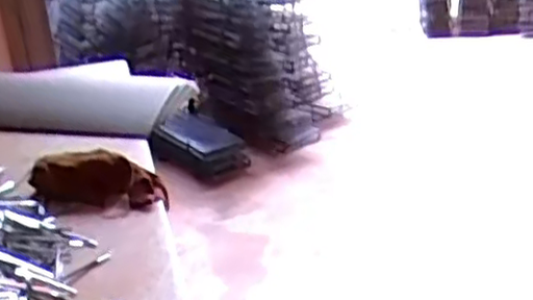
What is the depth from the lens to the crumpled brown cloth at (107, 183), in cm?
90.2
